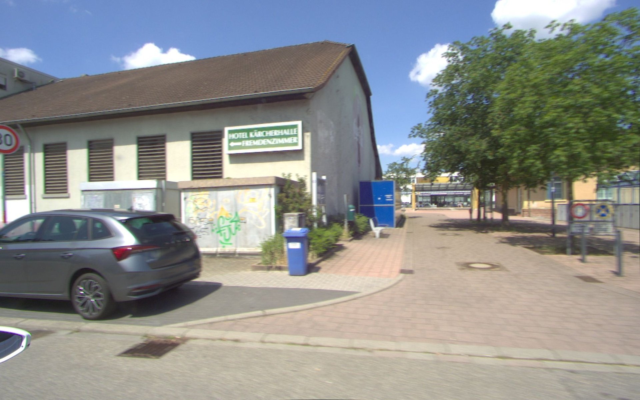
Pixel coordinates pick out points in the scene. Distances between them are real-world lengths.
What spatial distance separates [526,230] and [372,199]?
802cm

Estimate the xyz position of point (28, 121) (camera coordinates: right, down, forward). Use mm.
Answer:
(-11919, -3330, 13348)

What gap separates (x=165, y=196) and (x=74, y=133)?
6898 mm

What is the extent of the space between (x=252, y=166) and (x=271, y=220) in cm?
326

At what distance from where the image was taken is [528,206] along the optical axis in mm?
31287

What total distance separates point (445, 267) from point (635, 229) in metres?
15.9

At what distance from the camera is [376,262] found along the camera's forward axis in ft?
27.7

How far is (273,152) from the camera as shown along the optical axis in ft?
36.9

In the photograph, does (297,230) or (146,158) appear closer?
(297,230)

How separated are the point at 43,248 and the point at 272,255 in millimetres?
4210

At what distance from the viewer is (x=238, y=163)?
11.6 metres

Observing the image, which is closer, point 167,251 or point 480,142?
point 167,251

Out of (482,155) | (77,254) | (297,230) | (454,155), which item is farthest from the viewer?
(454,155)

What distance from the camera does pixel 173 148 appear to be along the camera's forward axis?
12283 mm

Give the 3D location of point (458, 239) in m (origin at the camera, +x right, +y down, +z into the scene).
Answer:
(5.52, 1.29, 13.07)

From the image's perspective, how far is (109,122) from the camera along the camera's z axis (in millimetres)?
13059

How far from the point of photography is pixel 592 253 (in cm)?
929

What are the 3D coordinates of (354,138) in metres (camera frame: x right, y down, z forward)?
(1.97, -3.78, 19.09)

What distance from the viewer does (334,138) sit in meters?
14.2

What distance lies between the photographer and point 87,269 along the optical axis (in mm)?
4743

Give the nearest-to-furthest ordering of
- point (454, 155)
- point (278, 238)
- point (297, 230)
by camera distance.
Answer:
point (297, 230), point (278, 238), point (454, 155)

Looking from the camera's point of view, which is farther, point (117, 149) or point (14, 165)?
point (14, 165)

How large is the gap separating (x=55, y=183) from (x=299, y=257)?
1322 centimetres
